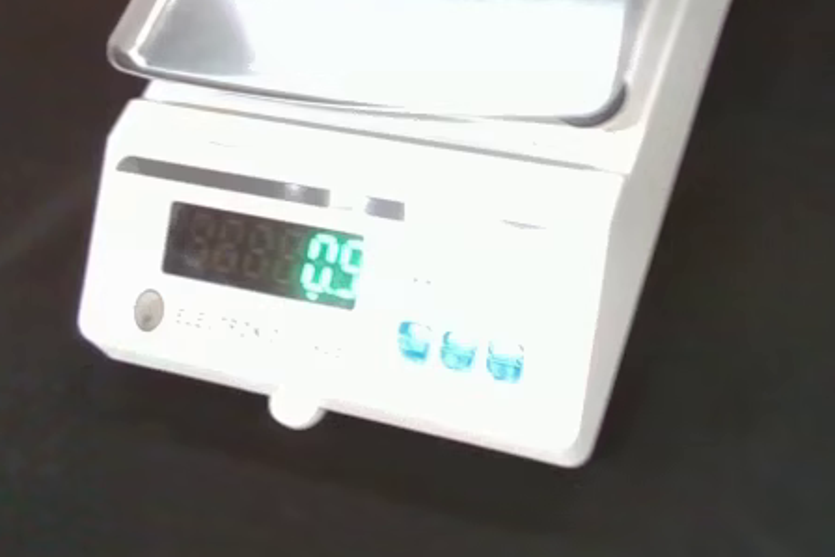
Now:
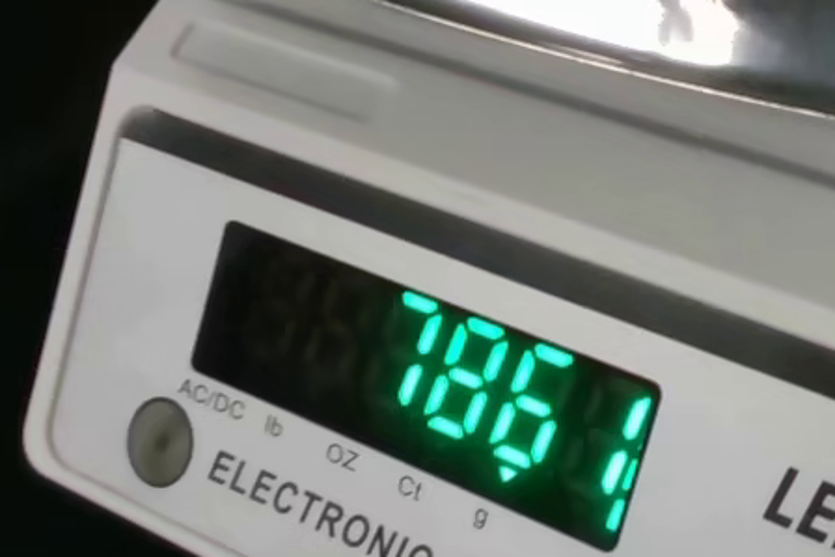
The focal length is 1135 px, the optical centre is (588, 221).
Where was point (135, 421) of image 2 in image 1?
[137, 303]
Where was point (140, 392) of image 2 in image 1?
[138, 289]
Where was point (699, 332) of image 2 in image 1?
[380, 212]
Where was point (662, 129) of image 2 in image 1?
[362, 133]
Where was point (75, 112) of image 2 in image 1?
[76, 181]
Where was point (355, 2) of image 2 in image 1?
[222, 96]
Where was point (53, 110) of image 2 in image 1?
[63, 181]
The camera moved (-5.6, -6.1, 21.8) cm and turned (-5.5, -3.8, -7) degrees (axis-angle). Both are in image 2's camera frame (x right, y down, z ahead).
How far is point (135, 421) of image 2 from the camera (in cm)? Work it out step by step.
Same point in image 1: (137, 303)
Lens distortion: small
Corrected for the turn = (137, 303) rotated by (5.5, 3.8, 7) degrees = (222, 144)
Shift in y = 144 − 421 = -277 px
Pixels from centre = 144 − 221 = -77 px
Depth = (focal length × move down − pixels from centre × move ahead) / shift = (1135 × (-6.1) − (-77) × 21.8) / (-277) = (-6923.5 − (-1678.6)) / (-277) = -5244.9 / (-277) = 18.9 cm
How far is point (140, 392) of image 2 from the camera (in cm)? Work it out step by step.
Same point in image 1: (138, 289)
Lens distortion: small
Corrected for the turn = (138, 289) rotated by (5.5, 3.8, 7) degrees = (224, 130)
Shift in y = 130 − 392 = -262 px
Pixels from centre = 130 − 221 = -91 px
Depth = (focal length × move down − pixels from centre × move ahead) / shift = (1135 × (-6.1) − (-91) × 21.8) / (-262) = (-6923.5 − (-1983.8)) / (-262) = -4939.7 / (-262) = 18.9 cm
